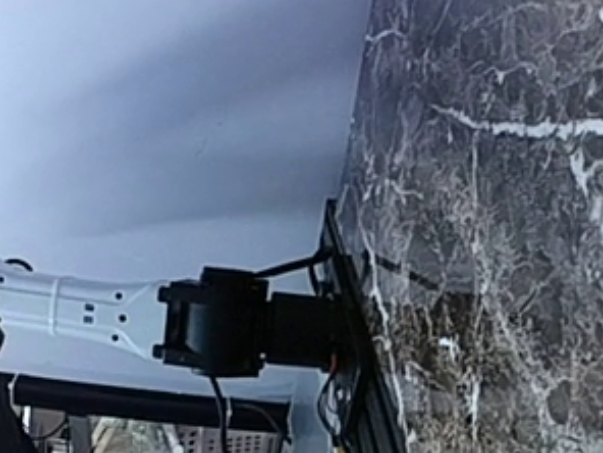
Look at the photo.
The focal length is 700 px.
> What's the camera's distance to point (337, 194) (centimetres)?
76.5cm
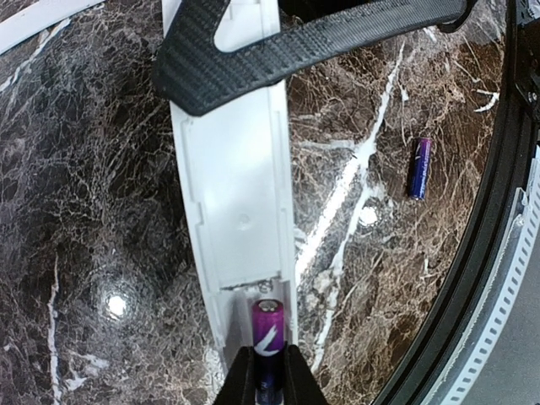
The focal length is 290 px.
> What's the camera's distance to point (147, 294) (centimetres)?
14.8cm
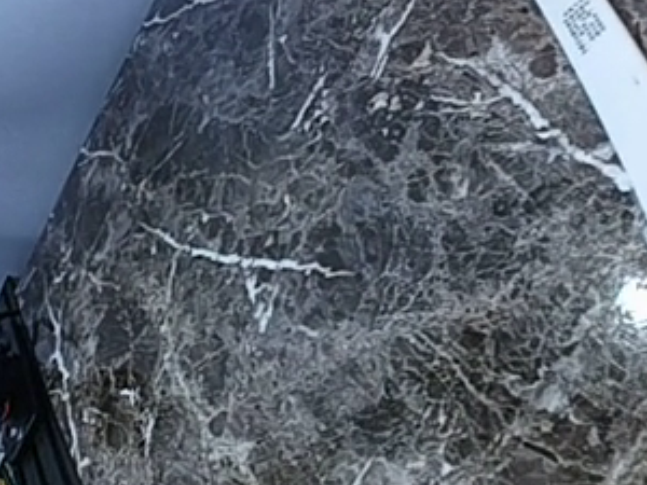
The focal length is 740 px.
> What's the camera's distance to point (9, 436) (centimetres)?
63.3cm
